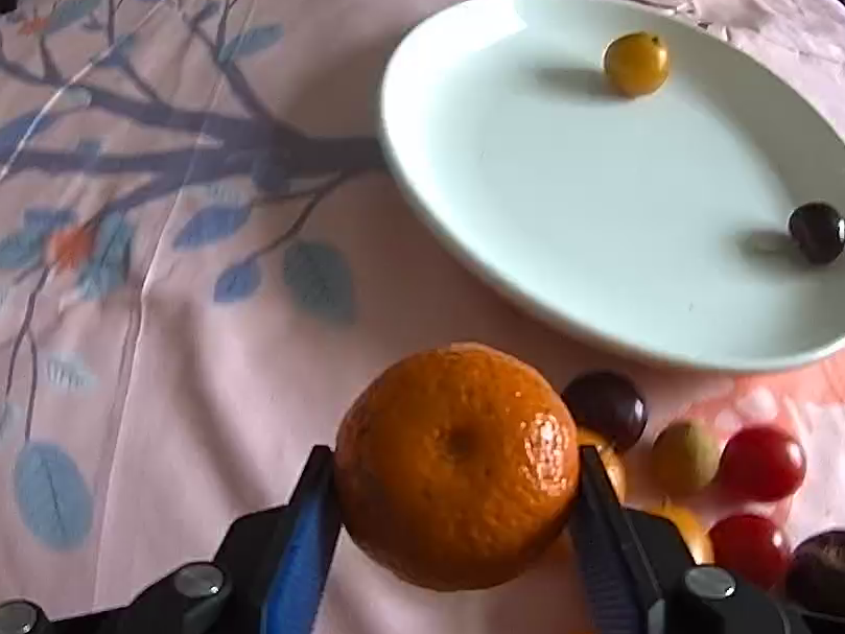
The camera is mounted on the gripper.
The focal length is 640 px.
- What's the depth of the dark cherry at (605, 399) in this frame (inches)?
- 8.0 inches
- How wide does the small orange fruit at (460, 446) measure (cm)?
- 4.1 centimeters
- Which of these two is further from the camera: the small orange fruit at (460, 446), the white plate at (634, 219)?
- the white plate
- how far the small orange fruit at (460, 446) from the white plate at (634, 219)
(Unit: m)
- 0.206 meters
